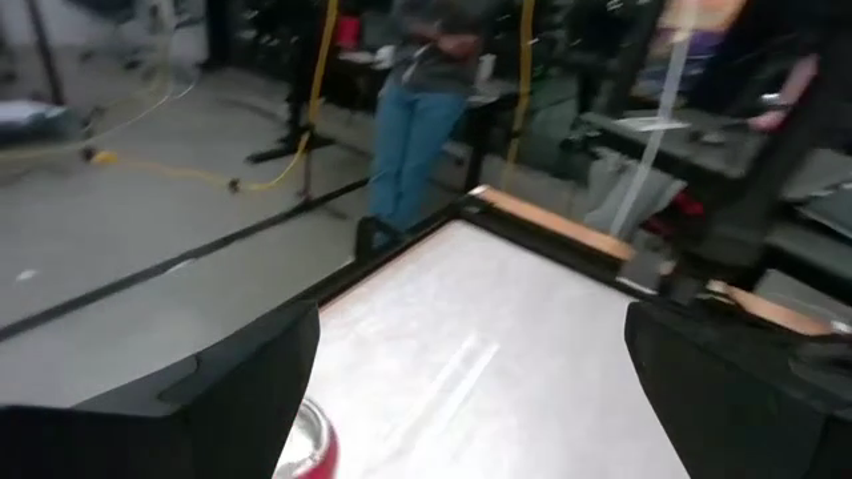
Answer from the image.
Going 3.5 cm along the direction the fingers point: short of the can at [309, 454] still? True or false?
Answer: true
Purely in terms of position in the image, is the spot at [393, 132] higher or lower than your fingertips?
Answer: higher
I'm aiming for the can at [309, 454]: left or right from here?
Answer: left
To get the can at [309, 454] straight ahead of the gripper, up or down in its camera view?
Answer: down
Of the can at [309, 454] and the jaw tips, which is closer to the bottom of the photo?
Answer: the can at [309, 454]
